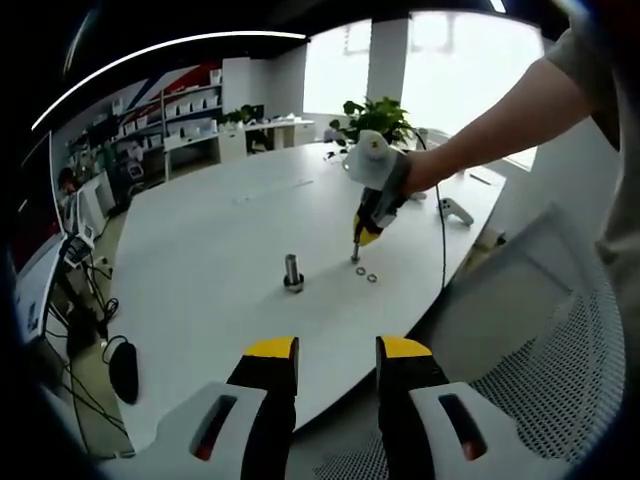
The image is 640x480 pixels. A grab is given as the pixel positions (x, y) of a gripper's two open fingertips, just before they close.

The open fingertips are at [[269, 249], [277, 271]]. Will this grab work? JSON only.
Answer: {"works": false, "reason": "misses"}

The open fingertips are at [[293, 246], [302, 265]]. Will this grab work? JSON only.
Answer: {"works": false, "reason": "finger_hits_object"}

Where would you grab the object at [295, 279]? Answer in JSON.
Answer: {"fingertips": [[282, 275], [302, 267]]}

